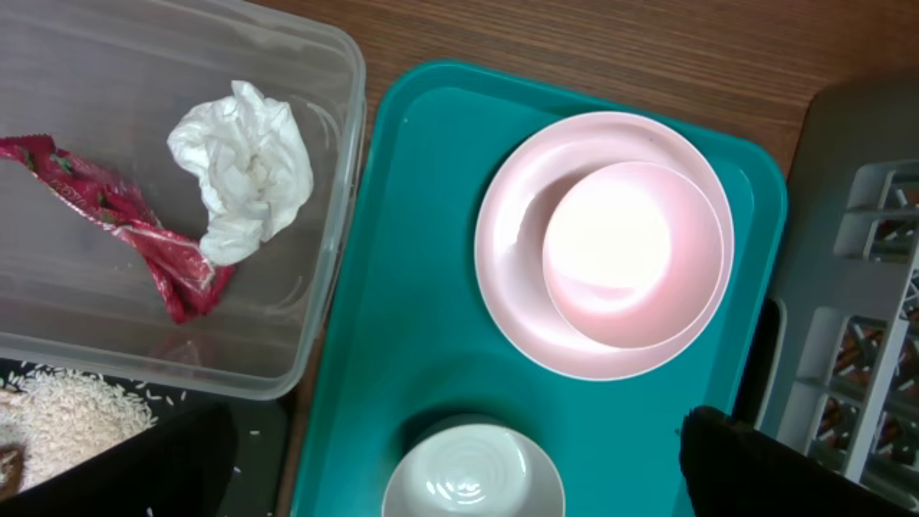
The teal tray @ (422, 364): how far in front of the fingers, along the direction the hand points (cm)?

20.0 centimetres

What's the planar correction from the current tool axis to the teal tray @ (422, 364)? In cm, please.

left 2.7 centimetres, down 14.5 centimetres

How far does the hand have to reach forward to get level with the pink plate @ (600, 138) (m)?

0.255 metres

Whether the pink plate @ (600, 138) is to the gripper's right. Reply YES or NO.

YES

